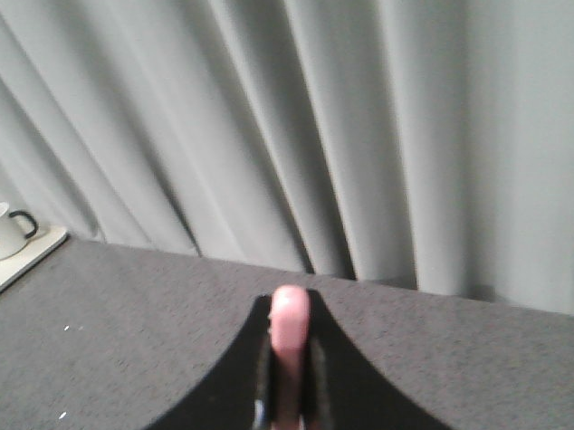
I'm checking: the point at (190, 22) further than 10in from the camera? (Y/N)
Y

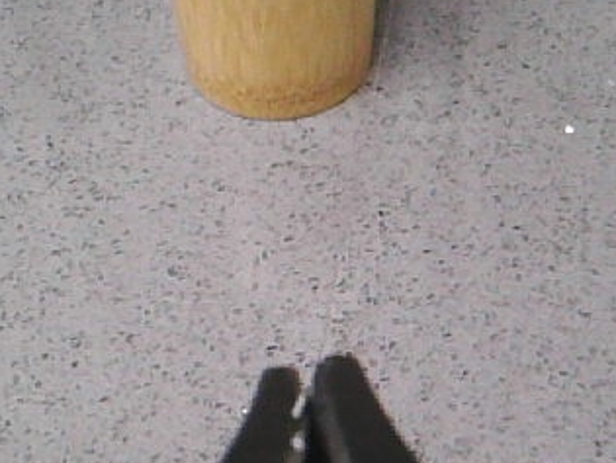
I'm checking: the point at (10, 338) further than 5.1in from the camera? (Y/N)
Y

